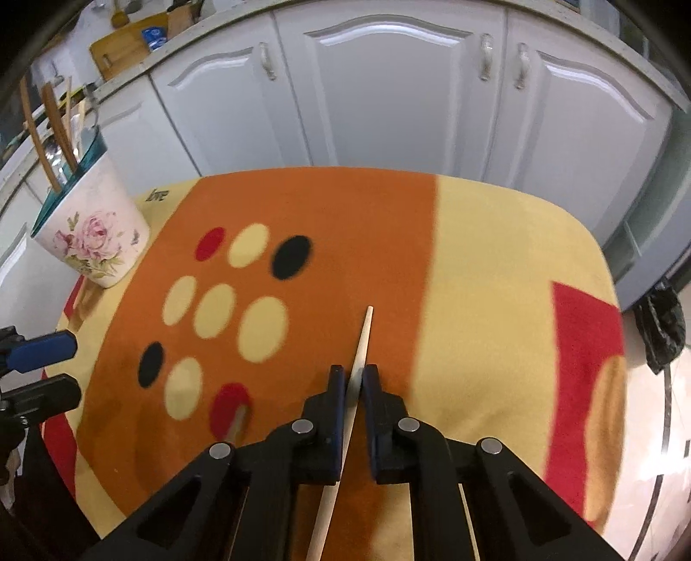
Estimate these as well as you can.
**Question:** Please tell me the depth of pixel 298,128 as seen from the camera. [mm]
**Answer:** Close to 547 millimetres.

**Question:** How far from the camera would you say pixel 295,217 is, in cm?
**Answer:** Roughly 19.1 centimetres from the viewpoint.

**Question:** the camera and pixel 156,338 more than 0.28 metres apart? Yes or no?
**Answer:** no

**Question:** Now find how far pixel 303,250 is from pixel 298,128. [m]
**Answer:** It comes to 0.560 metres.

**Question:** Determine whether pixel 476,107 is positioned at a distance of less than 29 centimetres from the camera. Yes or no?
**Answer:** no

